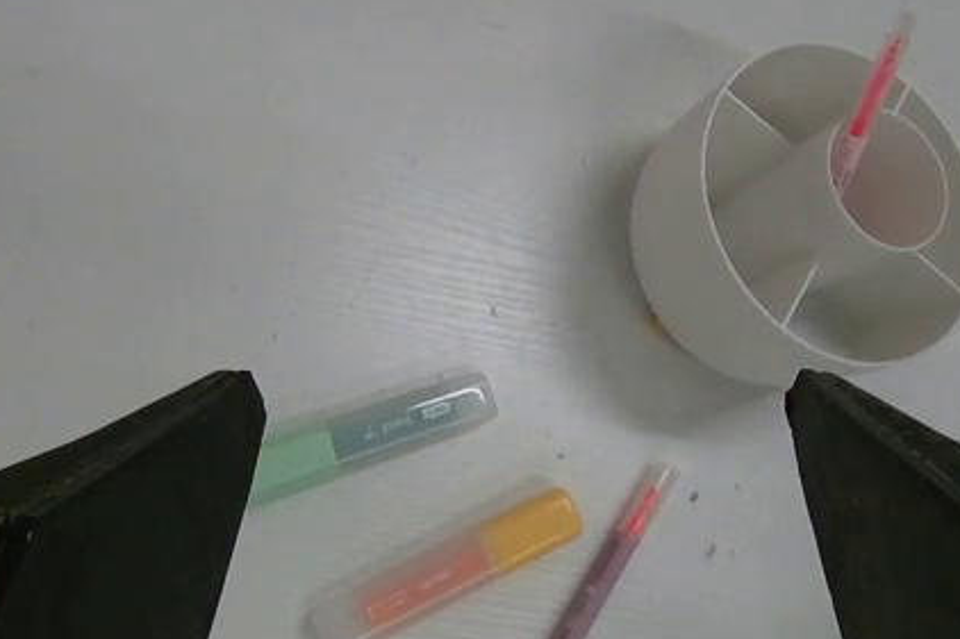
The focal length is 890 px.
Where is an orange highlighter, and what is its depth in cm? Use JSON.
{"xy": [383, 599], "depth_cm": 35.4}
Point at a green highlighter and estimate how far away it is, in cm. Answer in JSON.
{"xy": [303, 460], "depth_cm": 35.1}
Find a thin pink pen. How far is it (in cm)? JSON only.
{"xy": [838, 176], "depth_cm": 37.1}
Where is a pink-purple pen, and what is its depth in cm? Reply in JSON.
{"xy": [656, 483], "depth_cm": 41.7}
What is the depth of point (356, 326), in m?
0.387
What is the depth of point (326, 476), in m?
0.359
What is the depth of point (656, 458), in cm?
42.4
